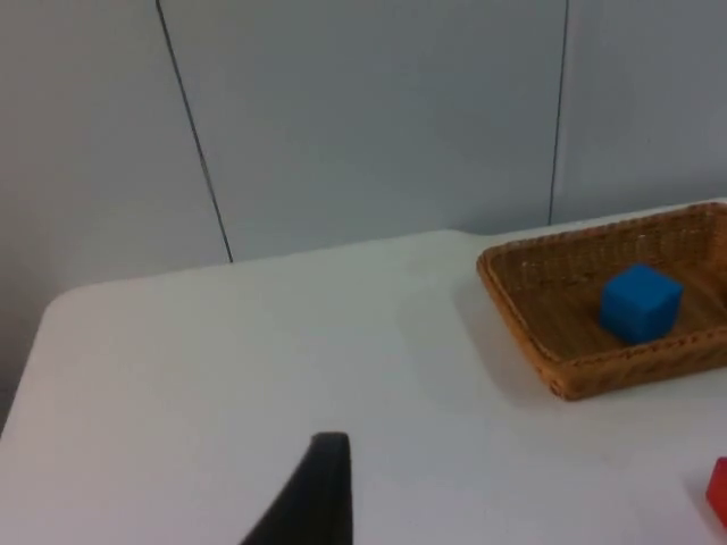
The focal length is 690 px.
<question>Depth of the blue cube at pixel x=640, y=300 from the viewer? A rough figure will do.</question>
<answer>64 cm.</answer>
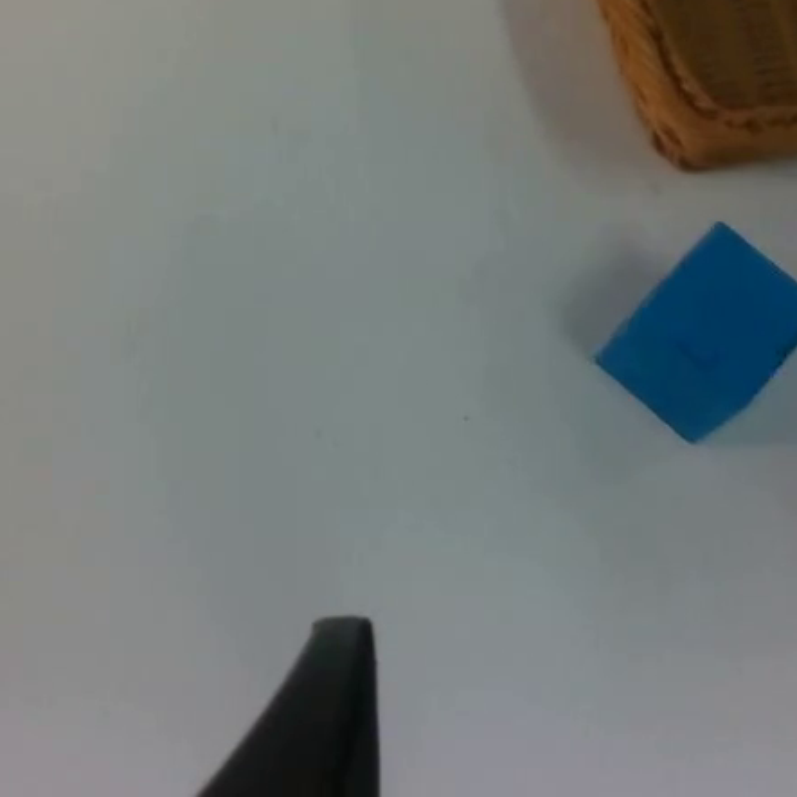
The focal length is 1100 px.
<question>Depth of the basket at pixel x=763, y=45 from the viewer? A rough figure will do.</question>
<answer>46 cm.</answer>
